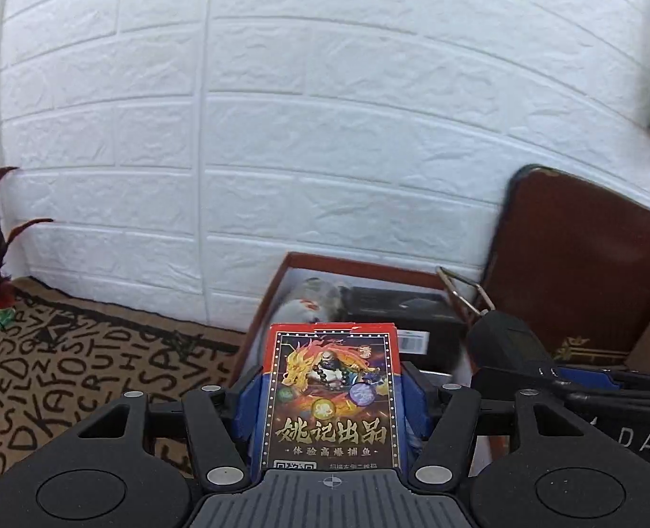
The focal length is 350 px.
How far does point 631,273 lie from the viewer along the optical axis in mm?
340

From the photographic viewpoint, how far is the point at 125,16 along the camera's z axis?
0.253m

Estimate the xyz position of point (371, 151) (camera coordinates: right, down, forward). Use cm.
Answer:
(4.3, -10.7, 32.5)

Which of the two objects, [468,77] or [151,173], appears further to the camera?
[151,173]

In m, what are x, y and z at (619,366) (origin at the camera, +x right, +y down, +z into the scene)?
(0.472, 0.154, 0.402)

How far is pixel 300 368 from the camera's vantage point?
5.14 inches

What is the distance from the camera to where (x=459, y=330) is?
28.8cm

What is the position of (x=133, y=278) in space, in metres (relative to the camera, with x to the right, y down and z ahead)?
(-0.245, 0.015, 0.407)

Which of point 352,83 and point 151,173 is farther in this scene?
point 151,173

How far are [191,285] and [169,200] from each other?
0.356 ft

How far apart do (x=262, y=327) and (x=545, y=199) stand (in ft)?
1.018

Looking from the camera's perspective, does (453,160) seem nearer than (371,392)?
No

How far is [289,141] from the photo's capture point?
32.4 cm

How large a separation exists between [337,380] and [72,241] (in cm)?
43.2

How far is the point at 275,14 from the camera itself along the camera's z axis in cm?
26.2

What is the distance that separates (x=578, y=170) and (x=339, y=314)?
30.8cm

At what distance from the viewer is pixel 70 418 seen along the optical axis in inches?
10.19

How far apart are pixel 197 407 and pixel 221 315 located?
35.1 centimetres

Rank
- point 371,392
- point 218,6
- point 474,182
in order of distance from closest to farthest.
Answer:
point 371,392 → point 218,6 → point 474,182

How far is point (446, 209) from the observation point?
13.69 inches

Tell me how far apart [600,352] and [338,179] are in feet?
1.503

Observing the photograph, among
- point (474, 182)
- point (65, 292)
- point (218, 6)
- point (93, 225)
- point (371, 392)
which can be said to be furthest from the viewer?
point (65, 292)

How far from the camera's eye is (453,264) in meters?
0.378
